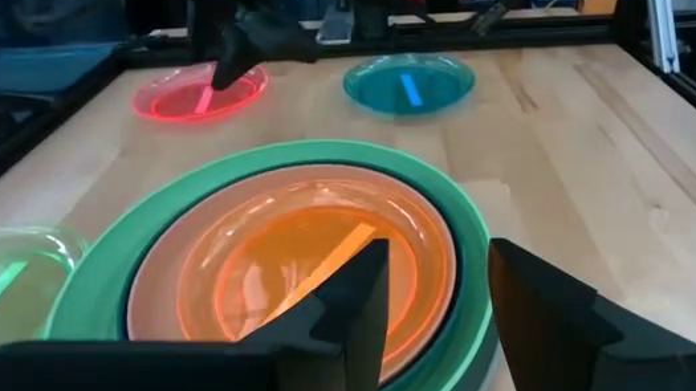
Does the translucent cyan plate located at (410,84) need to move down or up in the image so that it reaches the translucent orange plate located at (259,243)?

down

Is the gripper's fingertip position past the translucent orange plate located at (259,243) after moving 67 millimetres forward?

no

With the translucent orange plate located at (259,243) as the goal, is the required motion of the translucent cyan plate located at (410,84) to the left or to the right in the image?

left

